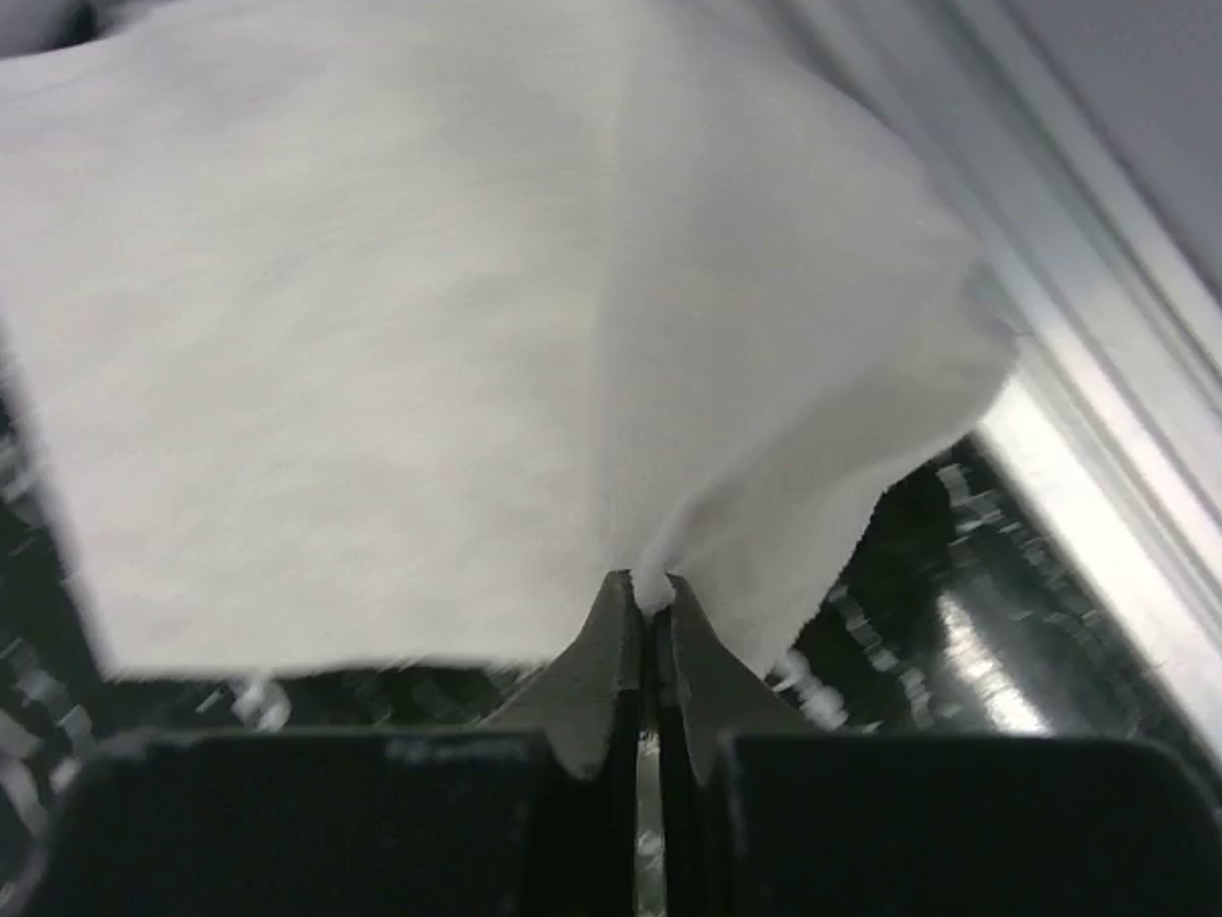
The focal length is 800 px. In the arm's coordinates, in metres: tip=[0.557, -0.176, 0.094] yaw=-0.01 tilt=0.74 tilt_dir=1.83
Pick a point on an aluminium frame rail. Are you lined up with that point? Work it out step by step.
Aluminium frame rail: at (1139, 397)
Spot straight below the gripper: (715, 516)
Offset right in the image ≈ 0.103 m
Offset up in the image ≈ 0.032 m
Image right, in the arm's axes = (cos(yaw), sin(yaw)) = (cos(-0.01), sin(-0.01)) = (1.000, -0.010)
Image up, in the arm's axes = (-sin(yaw), cos(yaw)) = (0.010, 1.000)
Move = offset right × image right + offset up × image up = 0.103 × (1.000, -0.010) + 0.032 × (0.010, 1.000) = (0.103, 0.031) m
Goal = tip + move = (0.557, -0.176) + (0.103, 0.031) = (0.660, -0.145) m
Length of the move = √(0.103² + 0.031²) = 0.108 m
Lined up (within 0.02 m)? 0.108 ≥ 0.02, so no
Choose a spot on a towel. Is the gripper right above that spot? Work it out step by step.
Towel: at (407, 338)
Spot straight below the gripper: (715, 516)
Offset right in the image ≈ -0.085 m
Offset up in the image ≈ 0.049 m
Image right, in the arm's axes = (cos(yaw), sin(yaw)) = (cos(-0.01), sin(-0.01)) = (1.000, -0.010)
Image up, in the arm's axes = (-sin(yaw), cos(yaw)) = (0.010, 1.000)
Move = offset right × image right + offset up × image up = -0.085 × (1.000, -0.010) + 0.049 × (0.010, 1.000) = (-0.085, 0.050) m
Goal = tip + move = (0.557, -0.176) + (-0.085, 0.050) = (0.472, -0.126) m
Length of the move = √((-0.085)² + 0.050²) = 0.099 m
Lined up (within 0.02 m)? 0.099 ≥ 0.02, so no
